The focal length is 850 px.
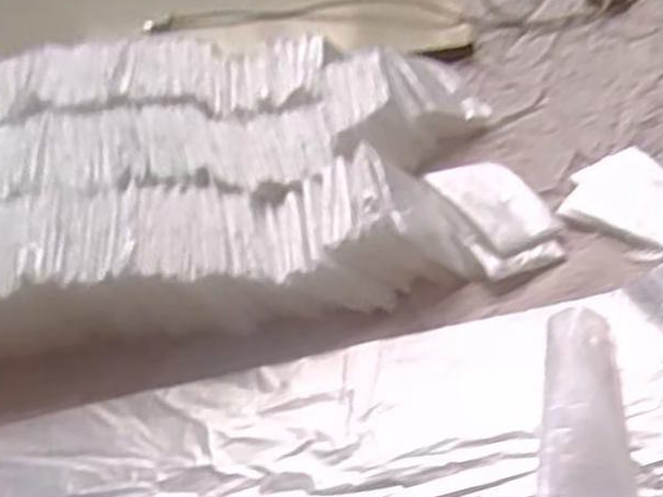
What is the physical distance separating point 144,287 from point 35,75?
0.241 metres

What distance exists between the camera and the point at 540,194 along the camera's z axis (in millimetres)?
643

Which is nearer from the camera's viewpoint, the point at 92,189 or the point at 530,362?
the point at 530,362

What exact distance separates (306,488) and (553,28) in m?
0.531

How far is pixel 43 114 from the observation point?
687mm

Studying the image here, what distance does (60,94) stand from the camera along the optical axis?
0.698m

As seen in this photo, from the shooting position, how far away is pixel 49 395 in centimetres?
56.9

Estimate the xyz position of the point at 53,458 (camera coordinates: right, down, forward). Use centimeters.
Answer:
(-15.2, 12.3, 52.2)

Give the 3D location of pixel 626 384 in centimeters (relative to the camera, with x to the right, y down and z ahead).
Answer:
(18.0, 8.2, 48.9)

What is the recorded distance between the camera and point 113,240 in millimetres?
576

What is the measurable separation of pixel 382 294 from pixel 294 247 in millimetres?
64

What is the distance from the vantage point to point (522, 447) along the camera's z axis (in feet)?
1.563

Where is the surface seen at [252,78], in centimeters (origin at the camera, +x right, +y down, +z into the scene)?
(-5.3, -12.9, 71.8)

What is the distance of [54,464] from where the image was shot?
1.698 feet

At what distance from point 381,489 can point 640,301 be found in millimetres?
216

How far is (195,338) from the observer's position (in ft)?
1.894

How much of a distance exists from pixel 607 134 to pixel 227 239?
0.326 metres

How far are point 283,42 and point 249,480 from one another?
395 millimetres

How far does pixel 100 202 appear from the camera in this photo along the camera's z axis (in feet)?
1.969
